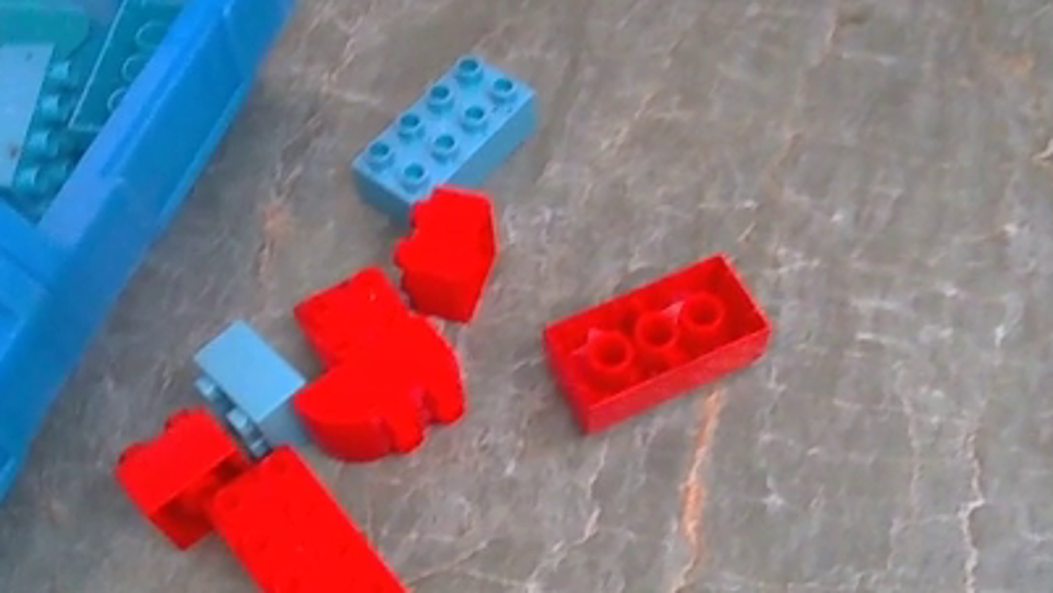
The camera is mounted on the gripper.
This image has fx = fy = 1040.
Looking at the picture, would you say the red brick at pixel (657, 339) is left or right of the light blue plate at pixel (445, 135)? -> right
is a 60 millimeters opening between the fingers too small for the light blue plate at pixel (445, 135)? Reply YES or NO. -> NO
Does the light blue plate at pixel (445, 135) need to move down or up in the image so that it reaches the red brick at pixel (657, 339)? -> down
